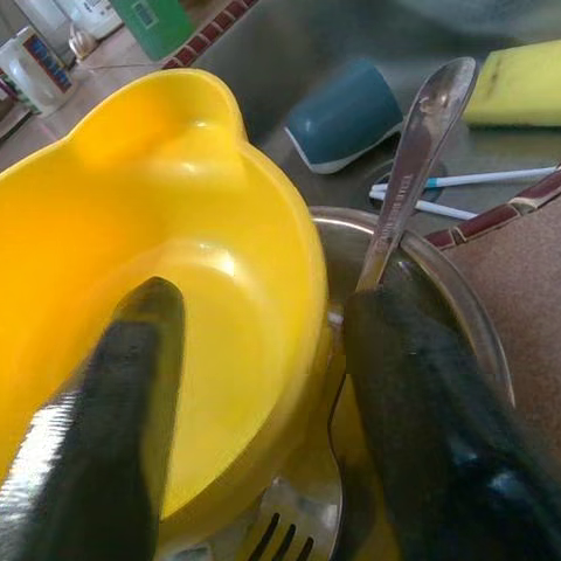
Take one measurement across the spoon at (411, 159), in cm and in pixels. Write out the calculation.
Physical size ≈ 7.3 cm
Edge pixels: (364, 258), (462, 57)
Apparent size = √((462 - 364)² + (258 - 57)²) = 224 px
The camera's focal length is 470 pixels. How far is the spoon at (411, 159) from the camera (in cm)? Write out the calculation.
Depth = focal length · physical size / apparent size = 470 · 7.3 / 224 = 15.3 cm
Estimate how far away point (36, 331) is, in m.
0.16
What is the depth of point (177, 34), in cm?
49.4
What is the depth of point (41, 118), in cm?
67.2
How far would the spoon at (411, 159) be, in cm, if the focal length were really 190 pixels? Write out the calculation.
Depth = focal length · physical size / apparent size = 190 · 7.3 / 224 = 6.2 cm
